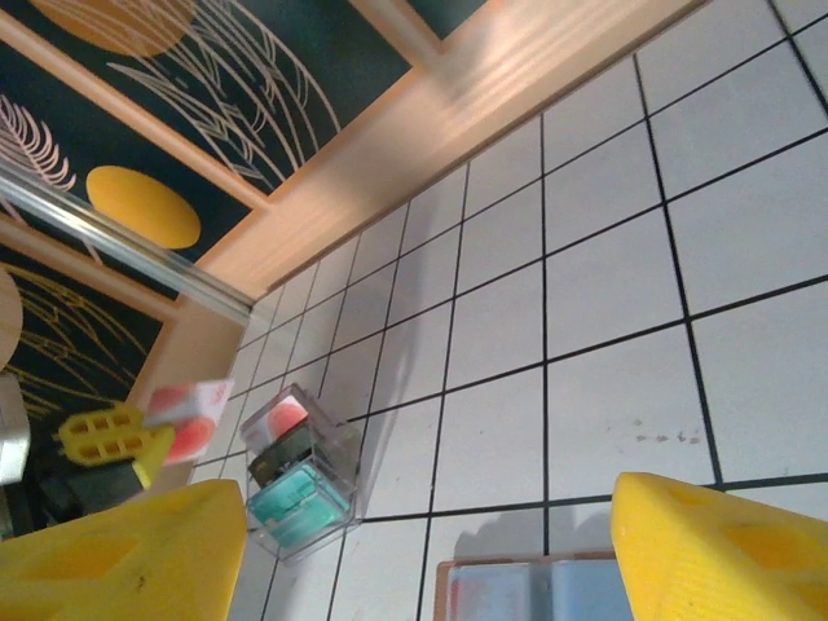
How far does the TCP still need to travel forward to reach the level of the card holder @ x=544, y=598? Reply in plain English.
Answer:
Roughly 4.4 inches.
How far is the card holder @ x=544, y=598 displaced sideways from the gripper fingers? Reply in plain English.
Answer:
That's 2.7 inches to the right.
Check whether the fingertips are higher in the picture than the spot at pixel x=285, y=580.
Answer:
Yes.
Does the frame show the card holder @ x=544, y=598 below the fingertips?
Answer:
Yes.
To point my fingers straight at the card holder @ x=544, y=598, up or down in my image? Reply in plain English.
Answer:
The answer is down.
